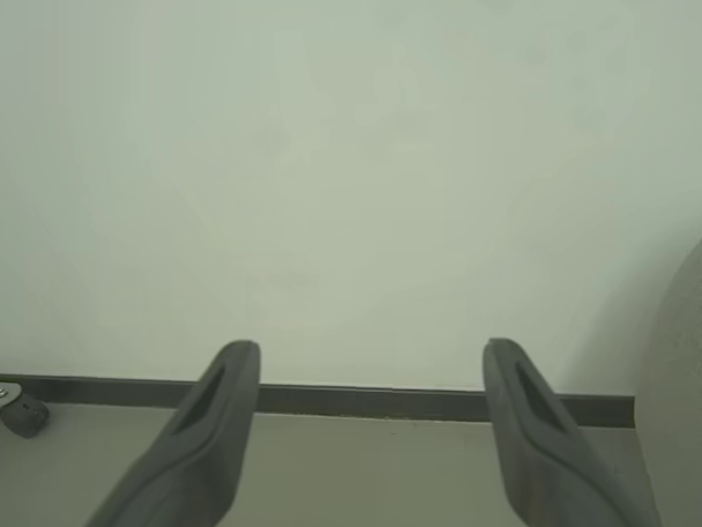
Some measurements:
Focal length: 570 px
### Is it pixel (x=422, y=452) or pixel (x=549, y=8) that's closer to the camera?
Pixel (x=549, y=8).

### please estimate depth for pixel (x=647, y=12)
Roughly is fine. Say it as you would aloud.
Four hundred fourteen millimetres.

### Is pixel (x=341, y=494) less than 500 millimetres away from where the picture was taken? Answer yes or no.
No.

